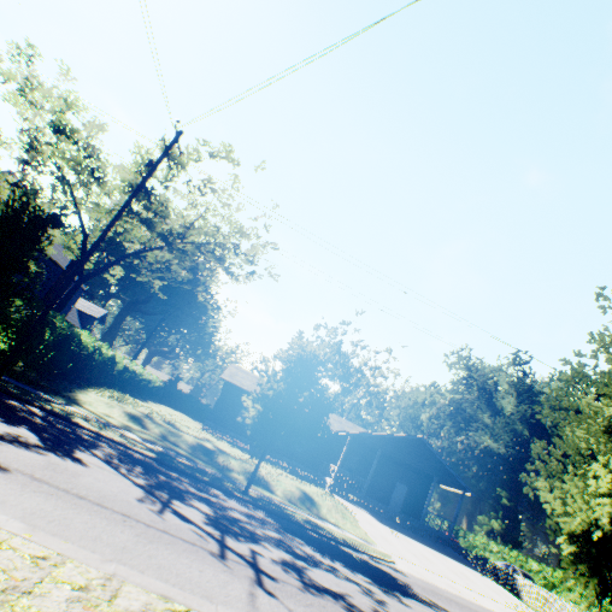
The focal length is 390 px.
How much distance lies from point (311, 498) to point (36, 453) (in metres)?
15.0

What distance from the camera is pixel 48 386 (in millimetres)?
18504

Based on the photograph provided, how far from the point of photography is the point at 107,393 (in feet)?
75.4

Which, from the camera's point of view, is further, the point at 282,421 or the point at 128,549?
the point at 282,421

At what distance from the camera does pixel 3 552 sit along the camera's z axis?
3760mm

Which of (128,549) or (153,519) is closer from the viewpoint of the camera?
(128,549)

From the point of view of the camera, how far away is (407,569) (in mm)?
14081

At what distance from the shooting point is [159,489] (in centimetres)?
916

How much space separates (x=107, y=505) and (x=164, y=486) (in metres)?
3.52

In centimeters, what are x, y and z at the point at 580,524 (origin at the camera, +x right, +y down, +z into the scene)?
(419, 337, 543)

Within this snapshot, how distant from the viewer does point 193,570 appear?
5.35 m

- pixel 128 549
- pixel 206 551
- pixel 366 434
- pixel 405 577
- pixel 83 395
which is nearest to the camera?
pixel 128 549

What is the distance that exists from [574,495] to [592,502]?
1.05ft

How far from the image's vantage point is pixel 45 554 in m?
4.07

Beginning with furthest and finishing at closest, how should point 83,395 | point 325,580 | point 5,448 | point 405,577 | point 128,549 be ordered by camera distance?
point 83,395 > point 405,577 > point 325,580 > point 5,448 > point 128,549

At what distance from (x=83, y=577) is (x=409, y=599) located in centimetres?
893

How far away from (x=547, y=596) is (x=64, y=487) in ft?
90.6

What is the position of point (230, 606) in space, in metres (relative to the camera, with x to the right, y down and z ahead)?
(-0.96, 3.88, 4.74)

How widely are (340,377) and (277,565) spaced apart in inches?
2067

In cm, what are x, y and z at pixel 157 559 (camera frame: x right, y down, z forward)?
(-203, 352, 519)

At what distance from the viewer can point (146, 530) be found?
609 cm

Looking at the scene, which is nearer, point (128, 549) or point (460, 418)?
point (128, 549)

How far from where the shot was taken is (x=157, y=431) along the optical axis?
63.3ft
